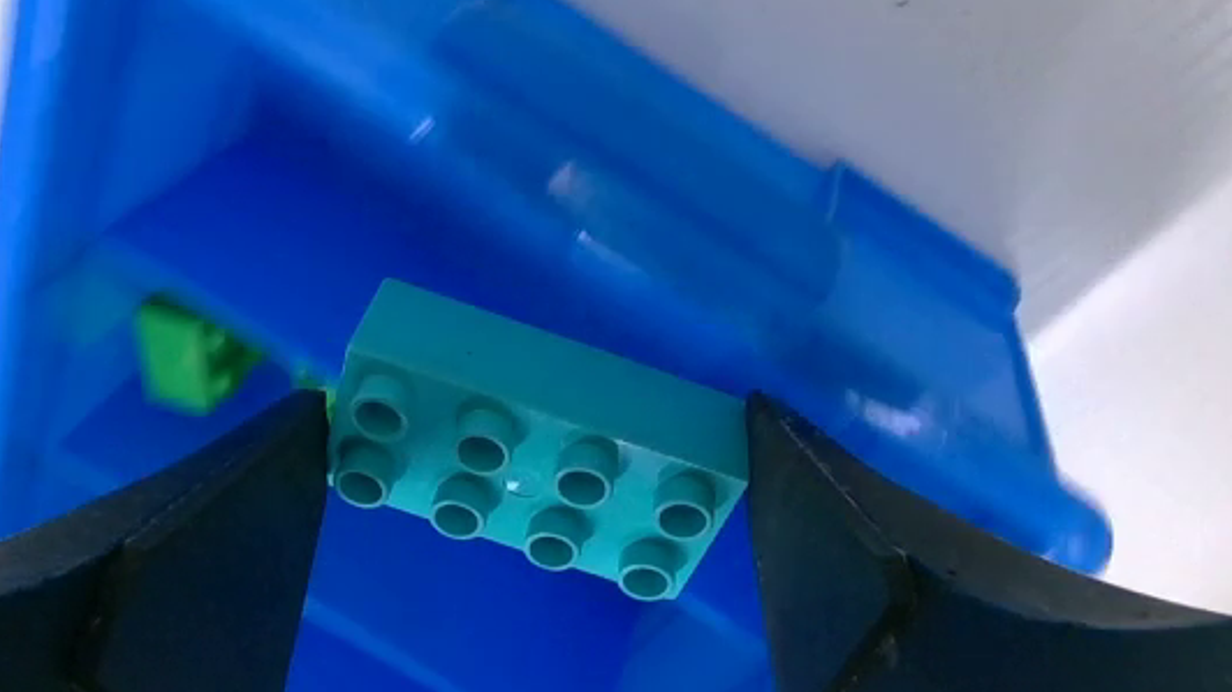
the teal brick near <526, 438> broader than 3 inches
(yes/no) No.
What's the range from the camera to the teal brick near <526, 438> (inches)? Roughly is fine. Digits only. 5
